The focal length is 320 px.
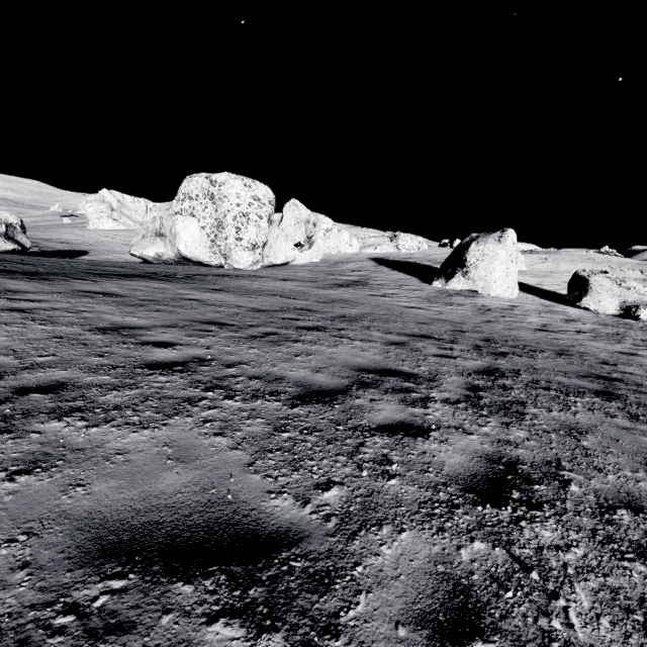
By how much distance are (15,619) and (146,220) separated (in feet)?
107

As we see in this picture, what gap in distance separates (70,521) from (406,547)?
2.07 m

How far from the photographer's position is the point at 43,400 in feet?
10.4

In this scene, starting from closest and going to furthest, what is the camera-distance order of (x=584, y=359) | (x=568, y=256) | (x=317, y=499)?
1. (x=317, y=499)
2. (x=584, y=359)
3. (x=568, y=256)

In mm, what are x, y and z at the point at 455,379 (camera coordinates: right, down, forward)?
(2343, 997, 5746)

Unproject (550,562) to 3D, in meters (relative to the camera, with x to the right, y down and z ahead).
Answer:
(1.49, 1.57, 2.12)

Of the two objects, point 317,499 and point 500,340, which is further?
point 500,340

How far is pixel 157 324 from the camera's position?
6.56 meters

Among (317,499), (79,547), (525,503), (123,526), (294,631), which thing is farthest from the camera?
(525,503)

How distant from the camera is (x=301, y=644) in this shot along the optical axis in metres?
1.48

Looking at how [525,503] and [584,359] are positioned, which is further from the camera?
[584,359]

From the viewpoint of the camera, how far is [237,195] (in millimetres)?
24234

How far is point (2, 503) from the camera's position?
1.99 meters

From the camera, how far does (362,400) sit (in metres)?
4.26

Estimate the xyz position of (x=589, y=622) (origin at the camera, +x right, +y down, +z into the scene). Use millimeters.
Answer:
(1453, 1630, 1765)

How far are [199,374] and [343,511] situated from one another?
2800 mm

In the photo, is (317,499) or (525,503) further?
(525,503)

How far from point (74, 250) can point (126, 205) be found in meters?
36.8

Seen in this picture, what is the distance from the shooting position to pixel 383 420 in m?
3.81

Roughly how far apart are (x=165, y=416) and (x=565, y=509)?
12.1 ft

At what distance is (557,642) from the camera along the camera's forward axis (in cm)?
164

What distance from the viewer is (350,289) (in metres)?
19.3

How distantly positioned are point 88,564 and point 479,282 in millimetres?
24655
